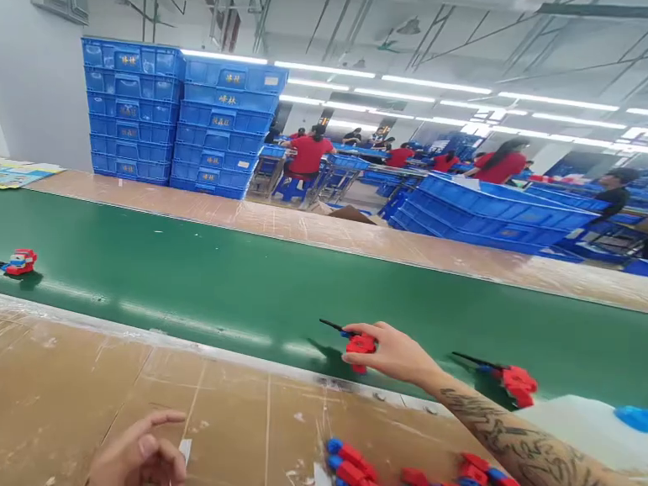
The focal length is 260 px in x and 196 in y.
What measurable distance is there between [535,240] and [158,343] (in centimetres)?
199.1

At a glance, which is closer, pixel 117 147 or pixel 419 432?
pixel 419 432

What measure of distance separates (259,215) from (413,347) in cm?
82.1

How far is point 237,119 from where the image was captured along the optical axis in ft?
3.696

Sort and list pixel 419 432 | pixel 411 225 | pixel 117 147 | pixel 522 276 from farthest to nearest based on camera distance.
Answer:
pixel 411 225 > pixel 522 276 > pixel 117 147 > pixel 419 432

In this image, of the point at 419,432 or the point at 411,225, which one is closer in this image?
the point at 419,432

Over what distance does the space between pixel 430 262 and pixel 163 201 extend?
3.489ft

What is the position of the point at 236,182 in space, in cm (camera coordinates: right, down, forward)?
(-42.1, -41.2, 131.5)

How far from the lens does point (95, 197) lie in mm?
796

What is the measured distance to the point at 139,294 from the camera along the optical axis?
1.201 metres

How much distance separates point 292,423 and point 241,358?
0.424 feet

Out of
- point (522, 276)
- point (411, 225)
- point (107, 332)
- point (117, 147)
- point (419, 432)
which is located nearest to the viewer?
point (107, 332)

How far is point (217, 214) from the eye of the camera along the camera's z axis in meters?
0.989

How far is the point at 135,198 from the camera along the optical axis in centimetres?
90.9

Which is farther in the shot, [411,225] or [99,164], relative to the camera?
[411,225]

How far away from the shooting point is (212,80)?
1.011 m

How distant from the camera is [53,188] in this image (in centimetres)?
74.8

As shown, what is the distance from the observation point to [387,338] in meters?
0.499

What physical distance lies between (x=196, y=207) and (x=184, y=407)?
0.899 m

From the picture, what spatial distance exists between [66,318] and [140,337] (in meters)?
0.151

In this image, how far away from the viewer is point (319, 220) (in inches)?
51.62

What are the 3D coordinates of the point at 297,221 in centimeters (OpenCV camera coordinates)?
(-10.9, -12.3, 120.8)

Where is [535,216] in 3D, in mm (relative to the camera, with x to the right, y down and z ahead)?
(864, -152, 1734)
